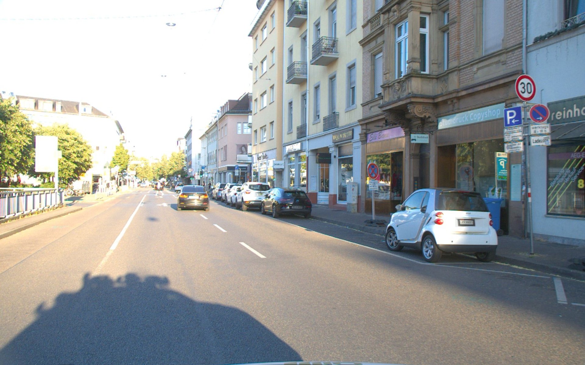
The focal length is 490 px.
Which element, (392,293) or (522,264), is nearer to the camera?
(392,293)

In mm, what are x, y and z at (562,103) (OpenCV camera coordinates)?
(6837, -1861, 12665)

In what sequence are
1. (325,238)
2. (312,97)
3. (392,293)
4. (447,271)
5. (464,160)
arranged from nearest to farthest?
(392,293) < (447,271) < (325,238) < (464,160) < (312,97)

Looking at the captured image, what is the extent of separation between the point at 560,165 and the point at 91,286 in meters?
11.9

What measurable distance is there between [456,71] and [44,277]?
14046mm

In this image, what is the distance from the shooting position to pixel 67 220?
840 inches

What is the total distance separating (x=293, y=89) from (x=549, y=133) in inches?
1046

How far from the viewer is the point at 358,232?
17582mm

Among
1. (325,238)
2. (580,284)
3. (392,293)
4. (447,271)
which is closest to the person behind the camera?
(392,293)

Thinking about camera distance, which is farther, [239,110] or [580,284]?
[239,110]

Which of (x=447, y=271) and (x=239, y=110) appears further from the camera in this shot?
(x=239, y=110)

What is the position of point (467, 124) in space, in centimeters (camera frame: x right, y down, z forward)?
(569, -175, 1643)

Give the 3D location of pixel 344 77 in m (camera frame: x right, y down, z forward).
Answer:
(2.62, -5.43, 27.44)

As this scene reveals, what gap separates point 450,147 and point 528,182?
15.4ft

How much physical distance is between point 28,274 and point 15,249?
3727 millimetres

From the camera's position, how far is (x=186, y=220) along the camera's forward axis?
67.8 ft

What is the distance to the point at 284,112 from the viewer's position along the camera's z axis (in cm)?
4002

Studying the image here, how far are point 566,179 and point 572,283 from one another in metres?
5.24

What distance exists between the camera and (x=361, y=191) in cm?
2497

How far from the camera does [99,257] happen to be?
34.2 feet

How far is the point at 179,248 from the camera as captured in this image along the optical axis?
11829 millimetres

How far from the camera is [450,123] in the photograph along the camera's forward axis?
17.4m

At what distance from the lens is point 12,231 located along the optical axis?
50.7ft
